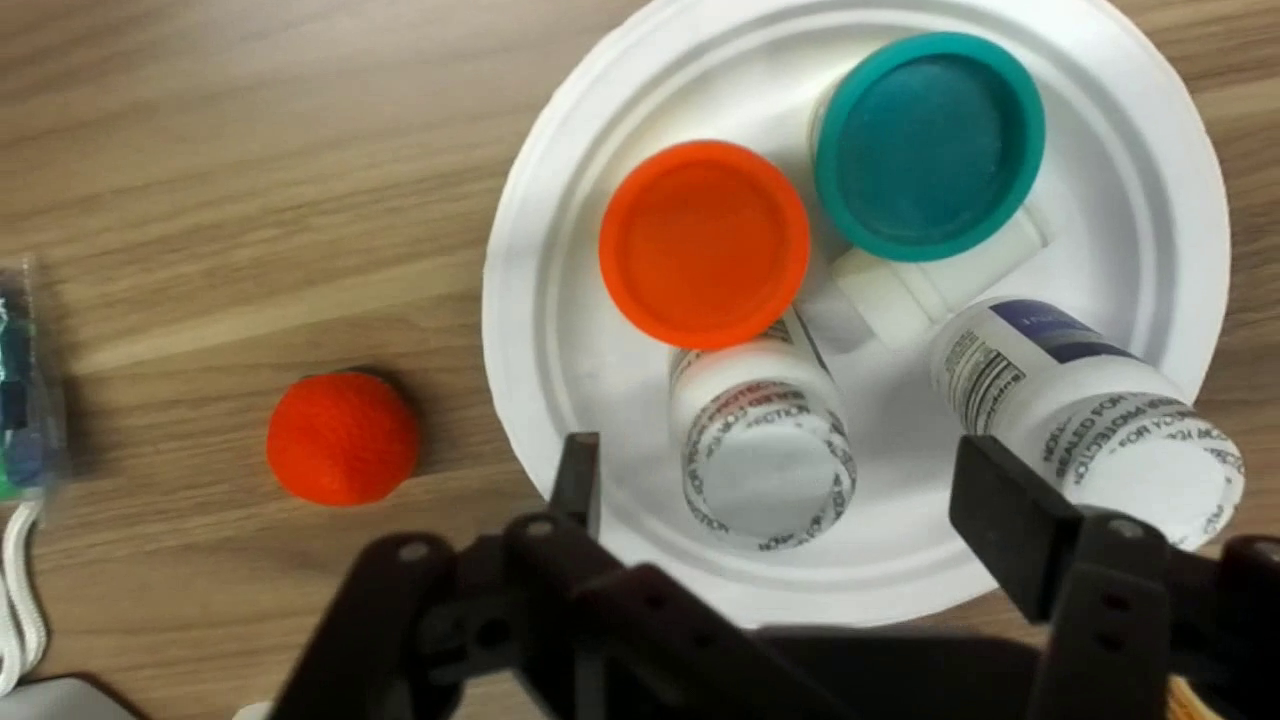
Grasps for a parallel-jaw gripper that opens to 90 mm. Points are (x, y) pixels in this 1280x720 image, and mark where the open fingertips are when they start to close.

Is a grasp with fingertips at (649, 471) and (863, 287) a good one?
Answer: Yes

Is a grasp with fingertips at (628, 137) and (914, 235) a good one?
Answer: No

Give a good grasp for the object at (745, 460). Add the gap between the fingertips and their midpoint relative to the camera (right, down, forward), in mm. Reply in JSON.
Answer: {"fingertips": [[569, 325], [872, 420]], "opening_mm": 83, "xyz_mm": [21, 2, 190]}

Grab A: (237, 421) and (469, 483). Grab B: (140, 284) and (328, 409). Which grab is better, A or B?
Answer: A

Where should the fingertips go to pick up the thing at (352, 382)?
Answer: [[273, 353], [440, 480]]

